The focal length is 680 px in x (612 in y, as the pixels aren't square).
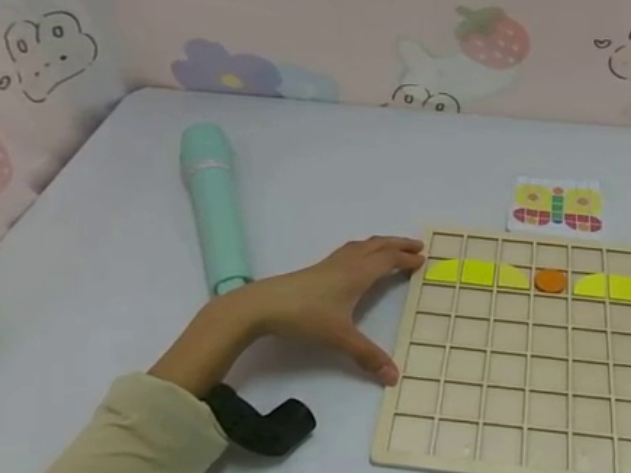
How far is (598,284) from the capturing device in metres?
0.510

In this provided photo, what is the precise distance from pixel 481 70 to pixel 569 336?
12.05 inches

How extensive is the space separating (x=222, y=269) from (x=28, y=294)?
0.149m

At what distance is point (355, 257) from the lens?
1.649ft

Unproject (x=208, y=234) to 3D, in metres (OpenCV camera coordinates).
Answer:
(-0.082, -0.003, 0.584)

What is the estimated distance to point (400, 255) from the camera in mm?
517

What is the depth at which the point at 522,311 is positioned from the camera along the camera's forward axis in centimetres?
50.8

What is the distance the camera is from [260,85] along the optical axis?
0.734 meters

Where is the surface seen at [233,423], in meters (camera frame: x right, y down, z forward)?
(-0.044, 0.120, 0.436)

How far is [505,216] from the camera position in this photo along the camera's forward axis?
580mm

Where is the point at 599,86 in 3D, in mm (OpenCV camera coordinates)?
(273, -161, 611)

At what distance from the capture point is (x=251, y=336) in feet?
1.474

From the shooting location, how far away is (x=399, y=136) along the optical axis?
26.95 inches

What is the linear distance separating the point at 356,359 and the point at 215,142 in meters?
0.281

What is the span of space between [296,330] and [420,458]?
0.391 feet

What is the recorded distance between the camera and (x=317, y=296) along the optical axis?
18.55 inches
